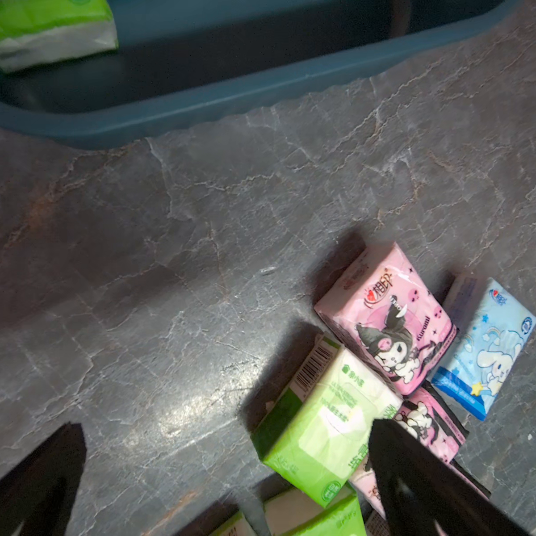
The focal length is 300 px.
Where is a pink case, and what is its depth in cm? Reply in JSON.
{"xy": [381, 311], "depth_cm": 16.5}
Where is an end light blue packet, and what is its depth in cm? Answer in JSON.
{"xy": [495, 322], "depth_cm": 18.8}
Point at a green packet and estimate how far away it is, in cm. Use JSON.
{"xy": [310, 438], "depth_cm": 16.0}
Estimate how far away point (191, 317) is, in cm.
16.8
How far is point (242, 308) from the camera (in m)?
0.175
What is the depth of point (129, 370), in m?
0.162
